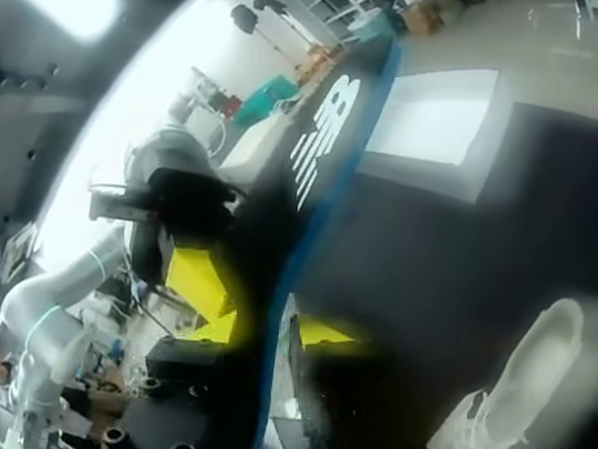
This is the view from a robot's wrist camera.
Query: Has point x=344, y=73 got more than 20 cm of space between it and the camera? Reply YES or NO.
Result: NO
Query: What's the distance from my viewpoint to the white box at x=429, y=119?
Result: about 49.7 cm
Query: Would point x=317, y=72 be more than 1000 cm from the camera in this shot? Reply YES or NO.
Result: NO
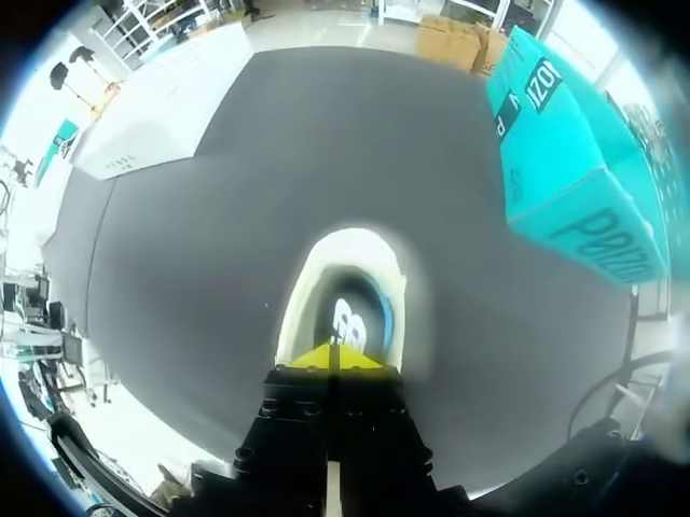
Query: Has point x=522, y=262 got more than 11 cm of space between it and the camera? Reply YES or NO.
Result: YES
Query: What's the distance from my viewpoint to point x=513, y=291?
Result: about 19.9 cm
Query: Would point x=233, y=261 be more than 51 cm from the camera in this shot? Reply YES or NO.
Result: NO
